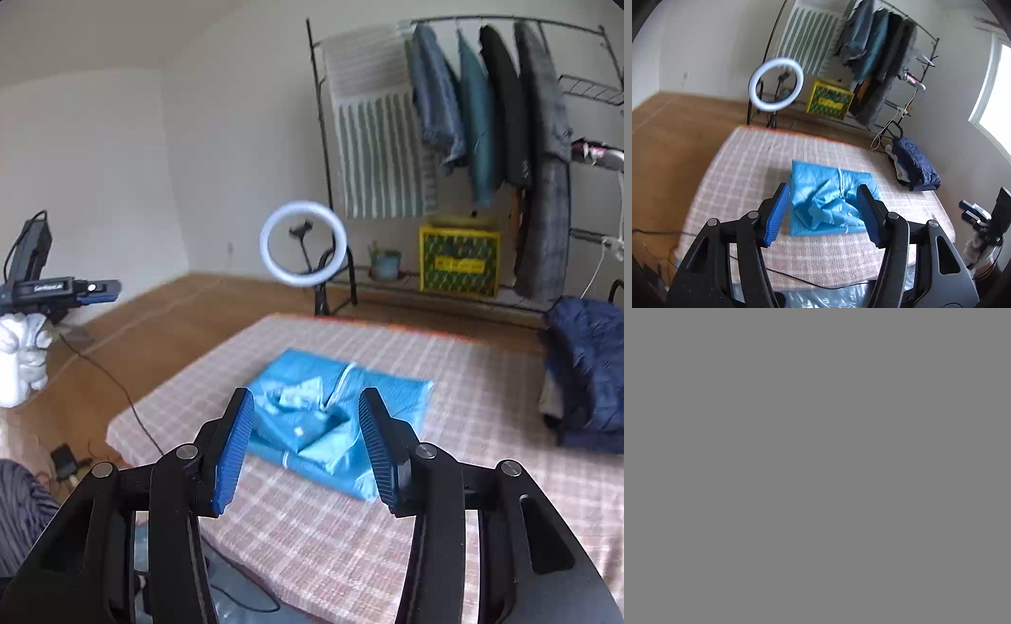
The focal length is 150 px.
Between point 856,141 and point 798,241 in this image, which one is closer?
point 798,241

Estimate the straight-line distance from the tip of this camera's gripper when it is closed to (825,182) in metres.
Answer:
0.324

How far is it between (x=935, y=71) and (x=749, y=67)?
2.188m

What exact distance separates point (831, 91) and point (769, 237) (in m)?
1.133

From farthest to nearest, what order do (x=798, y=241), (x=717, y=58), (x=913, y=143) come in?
(x=717, y=58) → (x=913, y=143) → (x=798, y=241)

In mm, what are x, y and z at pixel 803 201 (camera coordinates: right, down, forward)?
(-50, 135, 375)

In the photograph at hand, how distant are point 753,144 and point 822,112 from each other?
2.435ft

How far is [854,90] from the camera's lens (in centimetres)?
123.1

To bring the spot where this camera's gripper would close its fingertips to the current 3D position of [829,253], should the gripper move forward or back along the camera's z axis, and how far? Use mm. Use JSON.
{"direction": "forward", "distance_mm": 186}

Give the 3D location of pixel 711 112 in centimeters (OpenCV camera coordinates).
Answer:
(-108.7, -37.2, 109.6)

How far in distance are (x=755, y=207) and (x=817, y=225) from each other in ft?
0.601

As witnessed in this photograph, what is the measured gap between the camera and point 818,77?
109.5 cm

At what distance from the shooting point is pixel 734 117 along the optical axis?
3.853 feet

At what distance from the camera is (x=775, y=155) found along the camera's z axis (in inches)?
21.88

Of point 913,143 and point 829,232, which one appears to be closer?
point 829,232

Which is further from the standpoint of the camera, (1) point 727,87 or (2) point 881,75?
(1) point 727,87

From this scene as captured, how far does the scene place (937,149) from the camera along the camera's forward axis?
3.886 feet

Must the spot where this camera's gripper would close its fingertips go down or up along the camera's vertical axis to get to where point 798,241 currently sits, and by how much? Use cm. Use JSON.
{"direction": "down", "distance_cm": 20.1}

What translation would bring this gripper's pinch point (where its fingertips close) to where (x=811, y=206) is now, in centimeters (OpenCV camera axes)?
(-2.8, 10.7, 22.1)

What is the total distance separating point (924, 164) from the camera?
65.8 centimetres

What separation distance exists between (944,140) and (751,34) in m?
2.236

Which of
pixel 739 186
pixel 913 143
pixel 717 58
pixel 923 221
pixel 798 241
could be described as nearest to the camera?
pixel 798 241

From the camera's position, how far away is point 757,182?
1.410ft

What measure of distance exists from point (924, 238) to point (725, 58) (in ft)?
6.028

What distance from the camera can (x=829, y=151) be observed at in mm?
689

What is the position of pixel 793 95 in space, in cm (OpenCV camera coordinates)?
(-13.6, -25.8, 63.6)

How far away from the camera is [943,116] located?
45.29 inches
